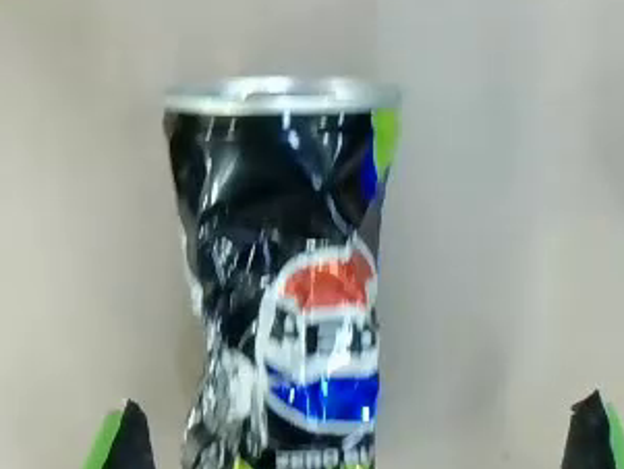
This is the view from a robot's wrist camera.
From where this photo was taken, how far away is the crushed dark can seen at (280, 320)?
Maybe 15.4 cm.
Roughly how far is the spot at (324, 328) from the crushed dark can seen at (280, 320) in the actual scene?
About 0.9 cm.
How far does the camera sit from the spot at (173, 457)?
Approximately 21.4 cm.
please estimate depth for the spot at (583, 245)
About 19.5 cm from the camera.
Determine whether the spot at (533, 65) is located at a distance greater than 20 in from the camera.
No.
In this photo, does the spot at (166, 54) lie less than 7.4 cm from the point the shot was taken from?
No.
